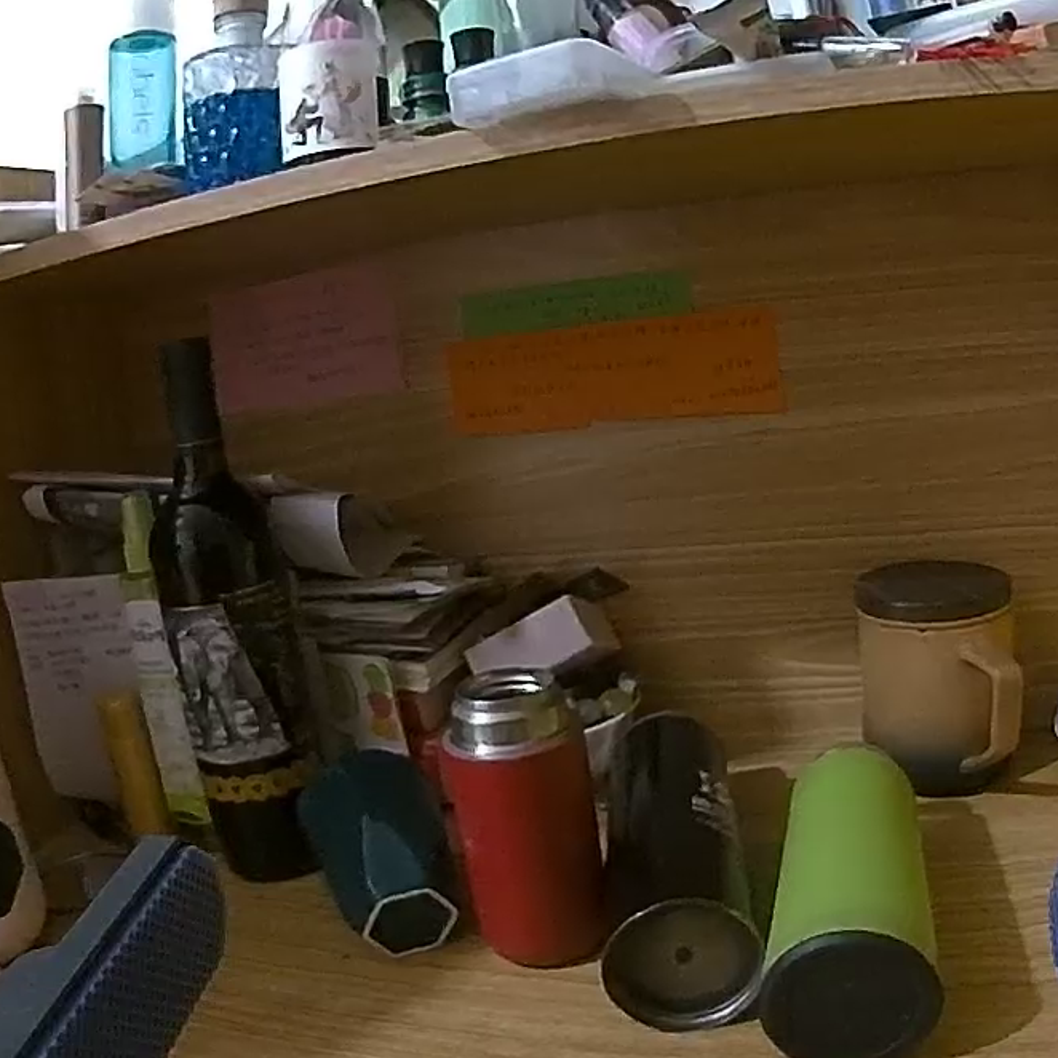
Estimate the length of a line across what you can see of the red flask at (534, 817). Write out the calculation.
Actual span ≈ 6.3 cm
Endpoints: (454, 834), (596, 805)
Apparent span = √((596 − 454)² + (834 − 805)²) = 145 px
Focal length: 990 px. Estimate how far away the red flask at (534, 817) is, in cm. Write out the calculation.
Depth = focal length × actual span / apparent span = 990 × 6.3 / 145 = 43.0 cm
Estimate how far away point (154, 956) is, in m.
0.088
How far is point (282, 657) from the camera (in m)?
0.499
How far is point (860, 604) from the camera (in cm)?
53.3
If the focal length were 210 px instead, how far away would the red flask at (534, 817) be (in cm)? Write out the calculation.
Depth = focal length × actual span / apparent span = 210 × 6.3 / 145 = 9.1 cm
